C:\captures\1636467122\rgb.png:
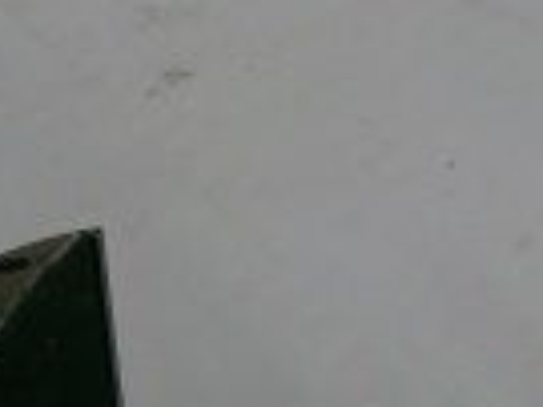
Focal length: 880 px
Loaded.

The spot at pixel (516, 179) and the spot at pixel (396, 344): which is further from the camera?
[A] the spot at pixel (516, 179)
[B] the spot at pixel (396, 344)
A
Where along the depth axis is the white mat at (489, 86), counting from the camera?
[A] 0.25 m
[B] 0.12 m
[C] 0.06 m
A
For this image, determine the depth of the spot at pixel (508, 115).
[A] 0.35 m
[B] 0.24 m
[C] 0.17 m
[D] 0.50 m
B
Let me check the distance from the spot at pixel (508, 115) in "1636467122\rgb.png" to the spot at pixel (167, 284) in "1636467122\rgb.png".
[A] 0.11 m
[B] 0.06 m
A
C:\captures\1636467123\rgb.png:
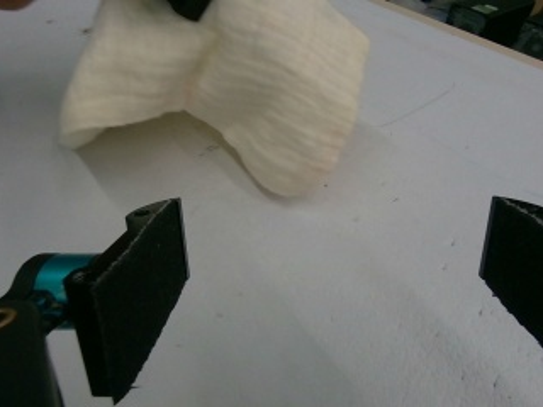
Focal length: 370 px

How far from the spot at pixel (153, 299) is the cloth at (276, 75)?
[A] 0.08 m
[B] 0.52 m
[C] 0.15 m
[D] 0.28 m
C
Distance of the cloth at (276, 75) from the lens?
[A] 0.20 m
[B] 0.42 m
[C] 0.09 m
A
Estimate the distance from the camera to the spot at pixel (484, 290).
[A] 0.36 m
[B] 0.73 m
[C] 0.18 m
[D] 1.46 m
C
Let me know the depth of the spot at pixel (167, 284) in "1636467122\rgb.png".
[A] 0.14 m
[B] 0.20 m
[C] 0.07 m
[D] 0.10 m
B
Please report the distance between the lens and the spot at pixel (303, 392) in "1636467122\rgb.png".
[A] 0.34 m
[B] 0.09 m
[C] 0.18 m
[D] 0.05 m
C
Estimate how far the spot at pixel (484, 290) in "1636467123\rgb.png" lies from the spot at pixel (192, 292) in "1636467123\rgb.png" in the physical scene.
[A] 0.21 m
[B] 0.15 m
B
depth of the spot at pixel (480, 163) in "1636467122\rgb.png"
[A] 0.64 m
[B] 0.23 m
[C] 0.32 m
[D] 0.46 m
B
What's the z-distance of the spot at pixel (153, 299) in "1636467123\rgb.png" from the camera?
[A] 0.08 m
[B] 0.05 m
A
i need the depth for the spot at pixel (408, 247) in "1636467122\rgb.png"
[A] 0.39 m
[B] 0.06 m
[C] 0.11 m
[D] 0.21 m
D
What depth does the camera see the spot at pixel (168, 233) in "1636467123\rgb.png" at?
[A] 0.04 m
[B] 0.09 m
B
